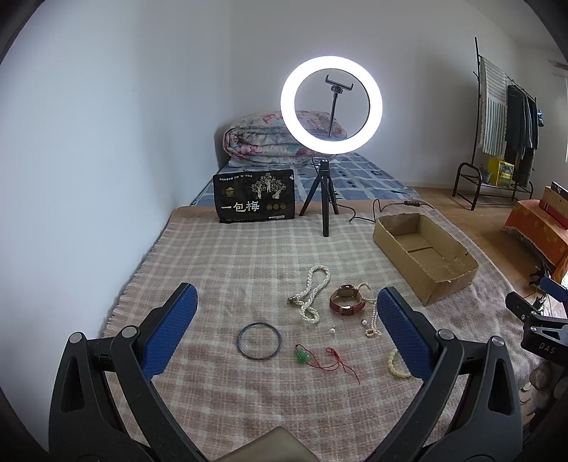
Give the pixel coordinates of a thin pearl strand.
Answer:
[373,320]

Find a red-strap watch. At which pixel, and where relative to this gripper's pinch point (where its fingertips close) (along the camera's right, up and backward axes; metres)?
(347, 300), offset (0.117, -0.107, -0.247)

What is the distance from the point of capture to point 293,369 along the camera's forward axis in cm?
27.0

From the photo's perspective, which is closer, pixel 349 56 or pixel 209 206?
pixel 209 206

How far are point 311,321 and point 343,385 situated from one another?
123mm

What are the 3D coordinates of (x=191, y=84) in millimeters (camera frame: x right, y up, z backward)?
(-399, 599, -743)

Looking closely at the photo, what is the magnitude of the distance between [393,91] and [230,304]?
1.968 m

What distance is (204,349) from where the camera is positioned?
287mm

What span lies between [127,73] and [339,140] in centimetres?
58.0

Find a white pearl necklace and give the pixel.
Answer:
(312, 293)

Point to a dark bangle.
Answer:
[259, 341]

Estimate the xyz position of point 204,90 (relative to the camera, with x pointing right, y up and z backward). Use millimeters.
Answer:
(-407, 681, -911)

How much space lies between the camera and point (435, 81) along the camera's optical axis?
1352 mm

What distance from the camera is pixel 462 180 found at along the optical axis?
1789 millimetres

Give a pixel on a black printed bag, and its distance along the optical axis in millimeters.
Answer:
(254, 197), 627 millimeters

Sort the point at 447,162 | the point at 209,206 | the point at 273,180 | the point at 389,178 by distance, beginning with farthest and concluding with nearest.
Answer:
the point at 447,162 → the point at 389,178 → the point at 209,206 → the point at 273,180

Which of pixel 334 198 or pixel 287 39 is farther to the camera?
pixel 287 39

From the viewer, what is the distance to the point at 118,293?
0.366 meters

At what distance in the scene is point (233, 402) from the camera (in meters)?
0.217

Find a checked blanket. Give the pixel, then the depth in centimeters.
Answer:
(220, 256), 50.2 centimeters

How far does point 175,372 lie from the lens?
0.805ft

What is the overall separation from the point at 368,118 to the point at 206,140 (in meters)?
0.830

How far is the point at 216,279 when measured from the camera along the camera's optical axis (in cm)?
43.1
